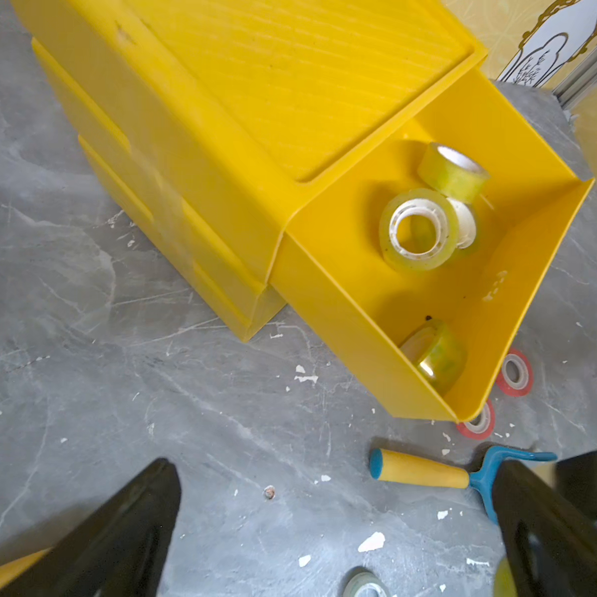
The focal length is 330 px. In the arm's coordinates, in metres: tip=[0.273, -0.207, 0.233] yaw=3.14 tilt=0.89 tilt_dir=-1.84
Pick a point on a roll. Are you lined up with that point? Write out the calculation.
Roll: at (449, 170)
Spot straight below the gripper: (251, 447)
Error right in the picture ≈ 0.098 m
Error up in the picture ≈ 0.162 m
Picture right, in the arm's axes = (cos(yaw), sin(yaw)) = (cos(3.14), sin(3.14)) = (-1.000, 0.002)
Picture up, in the arm's axes = (-sin(yaw), cos(yaw)) = (-0.002, -1.000)
Move = error right · picture right + error up · picture up = 0.098 · (-1.000, 0.002) + 0.162 · (-0.002, -1.000) = (-0.098, -0.162) m
Target = tip + move = (0.273, -0.207) + (-0.098, -0.162) = (0.175, -0.369) m
Length of the move = √((-0.098)² + (-0.162)²) = 0.189 m
Lined up (within 0.02 m)? 0.189 ≥ 0.02, so no
